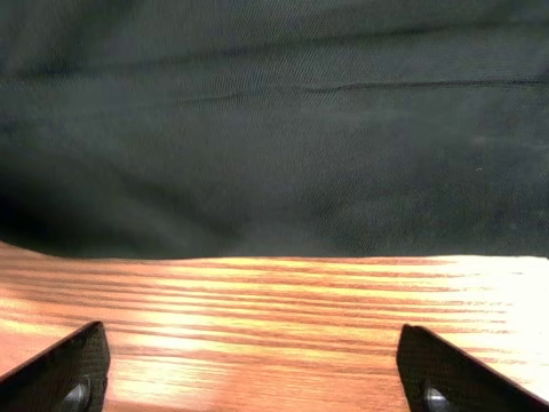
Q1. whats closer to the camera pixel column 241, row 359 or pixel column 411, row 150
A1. Pixel column 411, row 150

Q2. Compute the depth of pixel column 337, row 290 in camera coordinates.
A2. Approx. 19.8 cm

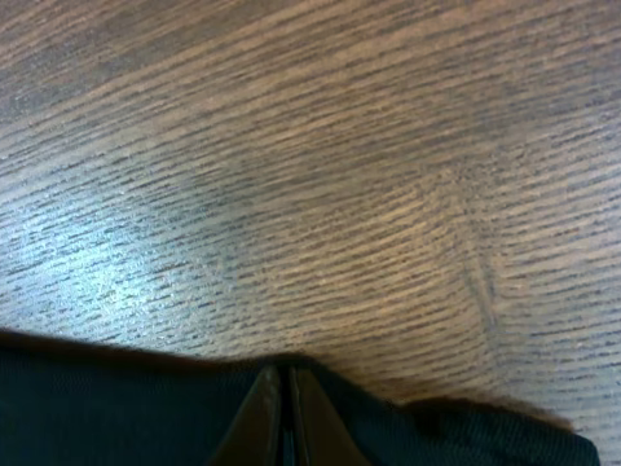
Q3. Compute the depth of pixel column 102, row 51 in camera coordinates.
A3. Approx. 10.1 cm

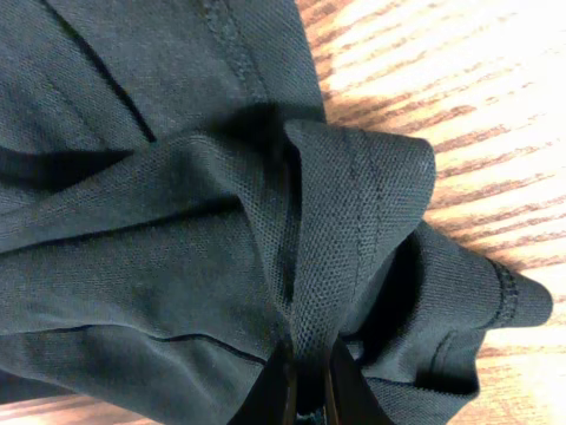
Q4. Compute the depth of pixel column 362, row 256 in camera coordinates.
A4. Approx. 8.2 cm

